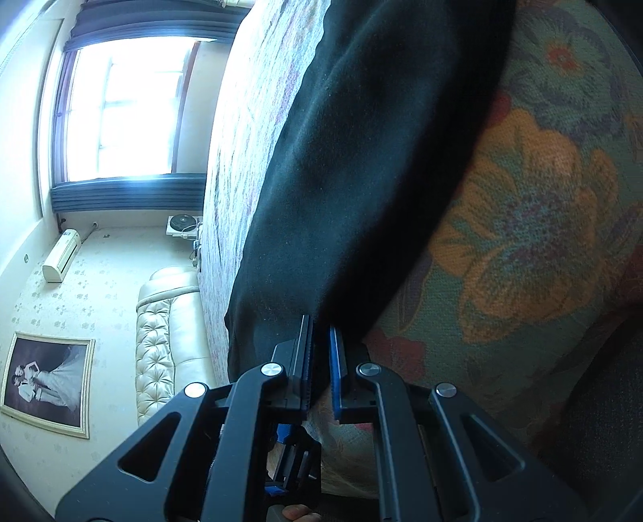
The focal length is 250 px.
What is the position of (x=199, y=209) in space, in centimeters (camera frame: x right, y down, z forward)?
(-167.8, -70.6, 300.8)

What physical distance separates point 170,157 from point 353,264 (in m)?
3.539

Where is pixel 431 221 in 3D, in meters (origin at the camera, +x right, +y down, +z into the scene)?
(0.045, -0.017, 0.095)

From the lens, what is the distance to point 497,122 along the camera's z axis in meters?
0.063

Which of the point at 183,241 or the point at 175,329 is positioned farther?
the point at 183,241

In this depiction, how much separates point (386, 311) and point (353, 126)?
0.097m

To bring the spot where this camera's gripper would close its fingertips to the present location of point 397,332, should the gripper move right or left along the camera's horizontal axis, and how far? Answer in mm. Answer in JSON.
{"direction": "right", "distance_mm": 35}

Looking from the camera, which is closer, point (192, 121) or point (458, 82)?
point (458, 82)

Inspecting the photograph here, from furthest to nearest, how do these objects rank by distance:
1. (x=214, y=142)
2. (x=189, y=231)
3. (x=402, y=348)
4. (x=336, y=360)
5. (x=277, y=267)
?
(x=189, y=231) → (x=214, y=142) → (x=277, y=267) → (x=402, y=348) → (x=336, y=360)

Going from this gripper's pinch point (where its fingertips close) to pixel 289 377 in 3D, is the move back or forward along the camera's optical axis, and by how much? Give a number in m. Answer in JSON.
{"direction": "back", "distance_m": 0.050}

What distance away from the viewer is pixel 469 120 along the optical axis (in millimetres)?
72

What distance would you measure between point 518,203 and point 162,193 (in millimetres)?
3473

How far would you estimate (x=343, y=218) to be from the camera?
12.4cm

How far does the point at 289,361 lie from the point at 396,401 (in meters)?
0.045

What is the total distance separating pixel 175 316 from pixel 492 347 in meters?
1.913

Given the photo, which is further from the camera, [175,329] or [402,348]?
[175,329]

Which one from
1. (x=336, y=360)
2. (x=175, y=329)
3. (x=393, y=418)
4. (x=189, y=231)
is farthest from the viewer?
(x=189, y=231)

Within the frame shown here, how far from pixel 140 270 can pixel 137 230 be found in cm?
97.9

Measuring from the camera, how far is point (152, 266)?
2.360 metres

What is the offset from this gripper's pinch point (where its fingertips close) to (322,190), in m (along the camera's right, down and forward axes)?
(-0.001, -0.077, 0.009)

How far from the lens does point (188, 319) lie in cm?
154.0

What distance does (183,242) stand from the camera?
9.250 feet

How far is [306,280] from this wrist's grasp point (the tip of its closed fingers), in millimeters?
33

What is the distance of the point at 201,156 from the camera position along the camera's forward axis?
9.158 feet

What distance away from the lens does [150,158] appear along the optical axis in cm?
256.3

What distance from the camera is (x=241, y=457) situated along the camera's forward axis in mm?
41

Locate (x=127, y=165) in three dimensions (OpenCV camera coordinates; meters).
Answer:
(-2.709, -1.330, 2.436)
